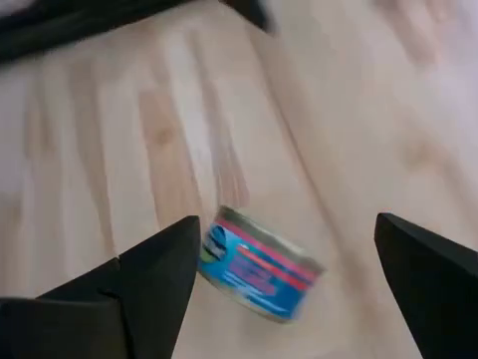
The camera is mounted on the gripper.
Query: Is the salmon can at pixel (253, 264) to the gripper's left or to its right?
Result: Relative to the gripper, the salmon can at pixel (253, 264) is on the left.
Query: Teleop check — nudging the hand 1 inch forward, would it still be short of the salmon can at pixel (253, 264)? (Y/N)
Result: Y.
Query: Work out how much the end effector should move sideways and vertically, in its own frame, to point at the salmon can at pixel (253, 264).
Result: To line the gripper up with the salmon can at pixel (253, 264) in its own frame, it should move 1.7 cm to the left and 5.6 cm down.
